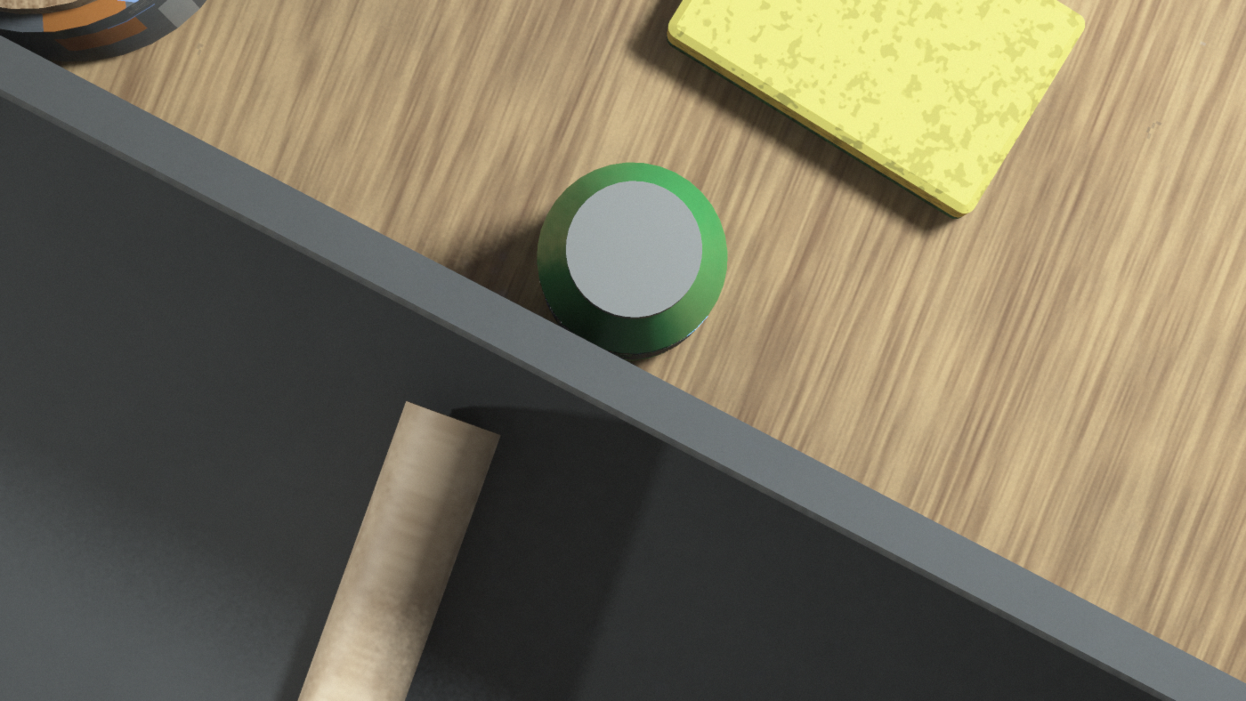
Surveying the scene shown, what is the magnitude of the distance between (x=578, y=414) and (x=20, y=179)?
152mm

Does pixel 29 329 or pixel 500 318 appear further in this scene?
pixel 29 329

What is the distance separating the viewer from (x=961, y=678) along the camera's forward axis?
38.49 inches

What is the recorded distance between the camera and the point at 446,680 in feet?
3.204

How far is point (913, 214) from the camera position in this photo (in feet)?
3.226

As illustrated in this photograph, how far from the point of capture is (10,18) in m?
0.903

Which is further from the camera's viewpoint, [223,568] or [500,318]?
[223,568]

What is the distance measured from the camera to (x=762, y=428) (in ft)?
3.221

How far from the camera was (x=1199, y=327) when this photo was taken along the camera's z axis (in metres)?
0.983

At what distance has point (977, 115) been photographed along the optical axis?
0.957 metres

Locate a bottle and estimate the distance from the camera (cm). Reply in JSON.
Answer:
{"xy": [632, 259], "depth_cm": 85.3}

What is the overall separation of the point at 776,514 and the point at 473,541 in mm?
77

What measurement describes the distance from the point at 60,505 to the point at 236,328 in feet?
0.206

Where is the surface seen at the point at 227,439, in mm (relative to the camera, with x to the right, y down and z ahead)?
(-100, 23, 978)

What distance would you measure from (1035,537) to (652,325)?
152 mm

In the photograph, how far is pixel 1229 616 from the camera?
3.220 feet

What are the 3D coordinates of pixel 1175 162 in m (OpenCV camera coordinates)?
(0.140, -0.048, 0.984)
